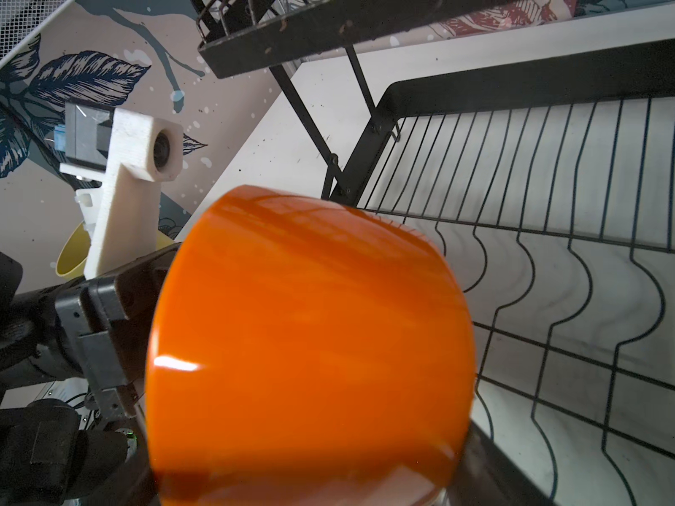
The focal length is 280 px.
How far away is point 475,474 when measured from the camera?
0.214 feet

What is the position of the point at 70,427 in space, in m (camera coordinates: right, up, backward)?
(-0.290, -0.177, -0.291)

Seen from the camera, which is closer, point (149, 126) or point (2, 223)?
point (149, 126)

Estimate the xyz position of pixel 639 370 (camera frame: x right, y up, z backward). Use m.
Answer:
(0.193, -0.070, -0.198)

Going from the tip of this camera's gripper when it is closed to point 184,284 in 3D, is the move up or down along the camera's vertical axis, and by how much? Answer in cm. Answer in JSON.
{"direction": "up", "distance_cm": 4.2}

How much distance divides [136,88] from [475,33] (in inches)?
23.95

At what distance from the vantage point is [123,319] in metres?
0.128

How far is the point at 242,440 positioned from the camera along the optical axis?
0.192ft

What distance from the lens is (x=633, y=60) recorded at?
259mm

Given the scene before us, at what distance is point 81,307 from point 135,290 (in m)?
0.021

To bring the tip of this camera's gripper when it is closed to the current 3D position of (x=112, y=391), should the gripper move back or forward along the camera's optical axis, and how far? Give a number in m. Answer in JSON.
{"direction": "forward", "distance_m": 0.034}

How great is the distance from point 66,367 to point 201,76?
0.607m

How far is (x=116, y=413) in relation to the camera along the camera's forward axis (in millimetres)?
131

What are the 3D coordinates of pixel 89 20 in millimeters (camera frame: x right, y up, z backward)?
(-405, 356, -431)

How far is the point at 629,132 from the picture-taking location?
266 mm

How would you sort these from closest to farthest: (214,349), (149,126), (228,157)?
(214,349) → (149,126) → (228,157)

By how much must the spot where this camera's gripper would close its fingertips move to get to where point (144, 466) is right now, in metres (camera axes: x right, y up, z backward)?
(-0.034, 0.006, 0.035)

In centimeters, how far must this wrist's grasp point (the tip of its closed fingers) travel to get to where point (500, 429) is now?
18.2

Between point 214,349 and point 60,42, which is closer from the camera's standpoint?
point 214,349

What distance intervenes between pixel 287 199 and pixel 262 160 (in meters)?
0.512

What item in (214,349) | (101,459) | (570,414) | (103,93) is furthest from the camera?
(103,93)

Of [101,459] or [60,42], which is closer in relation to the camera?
[101,459]

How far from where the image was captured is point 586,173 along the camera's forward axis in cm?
26.4

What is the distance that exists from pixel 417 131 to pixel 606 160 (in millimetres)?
187

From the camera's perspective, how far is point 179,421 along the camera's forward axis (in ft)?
0.185

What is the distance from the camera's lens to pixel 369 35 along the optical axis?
11.2 cm

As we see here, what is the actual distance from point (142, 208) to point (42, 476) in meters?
0.297
